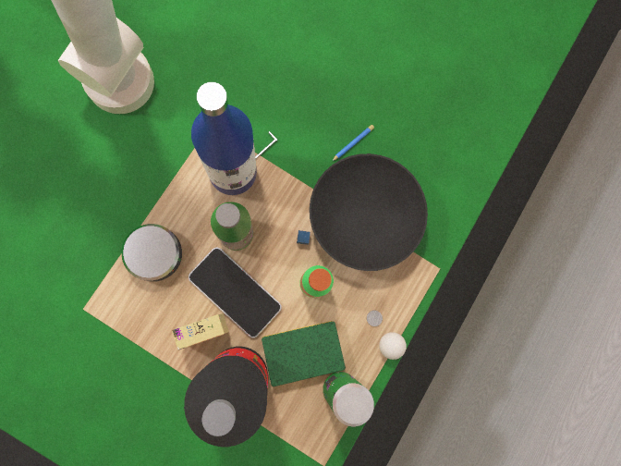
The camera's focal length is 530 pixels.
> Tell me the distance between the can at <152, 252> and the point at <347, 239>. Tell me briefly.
Best guess: 29.7 cm.
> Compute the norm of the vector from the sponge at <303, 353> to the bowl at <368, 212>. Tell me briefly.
Roughly 24.1 cm in a straight line.
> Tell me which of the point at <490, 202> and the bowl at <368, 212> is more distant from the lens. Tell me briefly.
The more distant is the point at <490, 202>.
